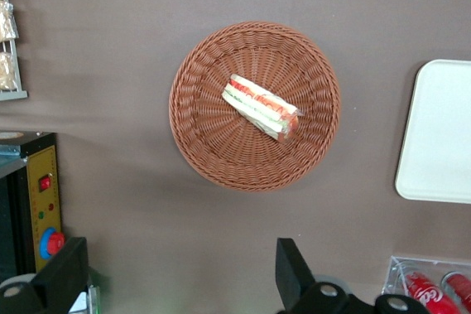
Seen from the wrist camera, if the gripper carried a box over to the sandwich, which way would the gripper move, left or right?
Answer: Right
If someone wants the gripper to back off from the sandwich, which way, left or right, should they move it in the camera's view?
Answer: Left
